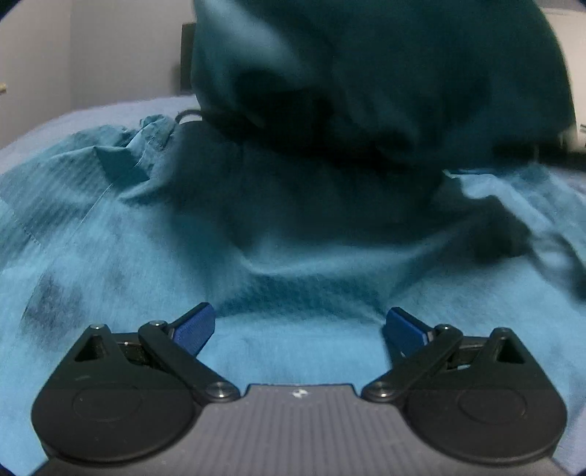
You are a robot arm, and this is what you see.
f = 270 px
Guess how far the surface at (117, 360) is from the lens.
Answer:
62 mm.
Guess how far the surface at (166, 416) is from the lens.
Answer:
47 mm.
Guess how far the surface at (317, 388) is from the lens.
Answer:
62 mm.
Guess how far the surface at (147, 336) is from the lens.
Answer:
85 mm.
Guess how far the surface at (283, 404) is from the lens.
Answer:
56 mm.
